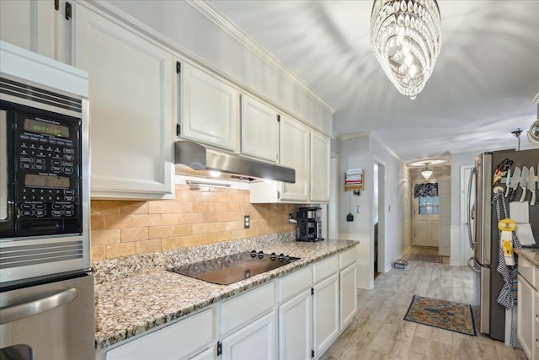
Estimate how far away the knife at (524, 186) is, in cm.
252.7
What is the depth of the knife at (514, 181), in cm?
256.2
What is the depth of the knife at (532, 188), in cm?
249.8
